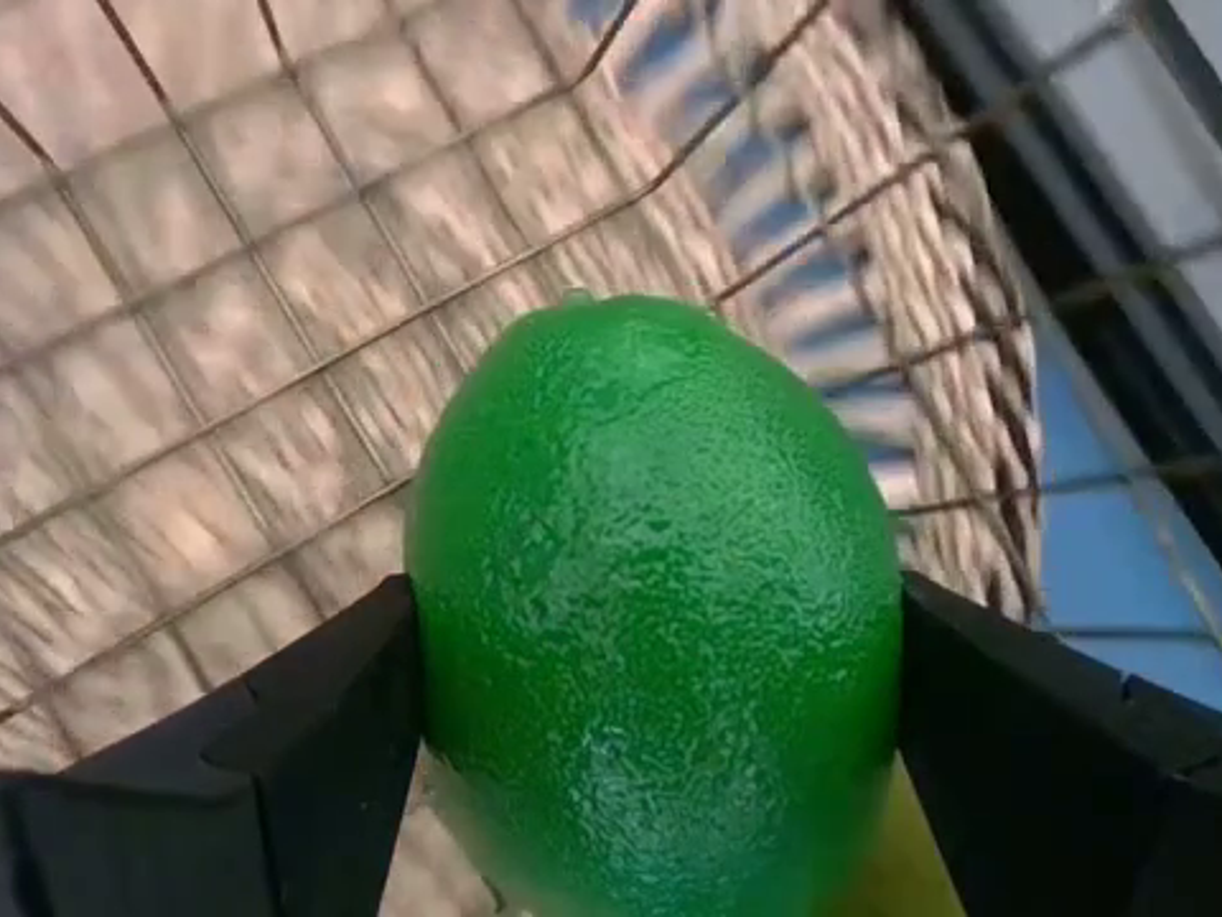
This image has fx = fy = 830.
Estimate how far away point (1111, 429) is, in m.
0.20
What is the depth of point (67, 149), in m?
0.17
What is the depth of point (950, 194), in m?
0.19
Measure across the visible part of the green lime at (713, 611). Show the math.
True span ~ 5.3 cm
Edges: (423, 640), (902, 593)
Span in pixels = sqrt((902 - 423)**2 + (640 - 593)**2) = 481 px
